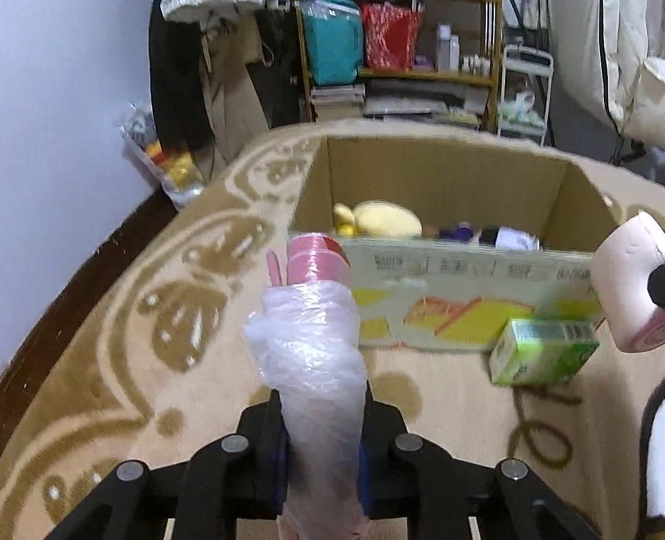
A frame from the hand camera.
Question: How far back is the beige patterned rug near (102, 371) relative to the open cardboard box near (482, 282), as seen by the camera? Roughly is fine. Tell me briefly.
Answer: 61 mm farther.

Question: Where along the depth axis is the green carton near (544, 352), counting from the camera? Roughly is fine. Tell me briefly.
Answer: I'd say 195 mm.

Question: Find the distance between the spot at (77, 130) and the camera. Roughly is fine. Tell me briefly.
Answer: About 808 mm.

Question: am i right that the spot at (408, 178) is further from camera than the yellow plush toy near (384, 219)
Answer: Yes

Question: depth from camera for the spot at (81, 442)
Roughly is fine. Tell me briefly.
Answer: About 203 mm from the camera.

Question: Is the spot at (343, 121) more remote from the camera than the spot at (452, 301)?
Answer: Yes

Question: distance from camera to the spot at (472, 160)? Roughly is fine. Tell me briefly.
Answer: 285 mm, roughly.

